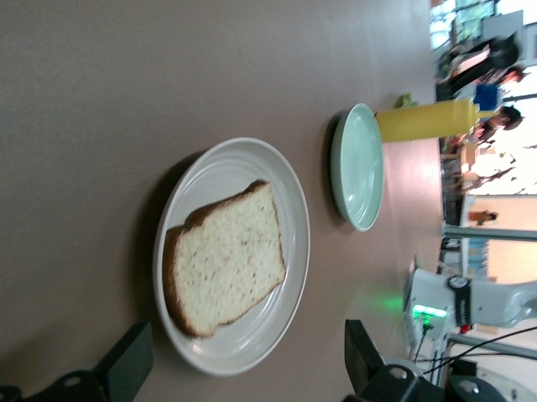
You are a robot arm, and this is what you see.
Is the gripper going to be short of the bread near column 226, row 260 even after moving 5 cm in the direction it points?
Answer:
yes
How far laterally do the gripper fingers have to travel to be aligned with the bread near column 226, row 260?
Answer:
left by 27 mm
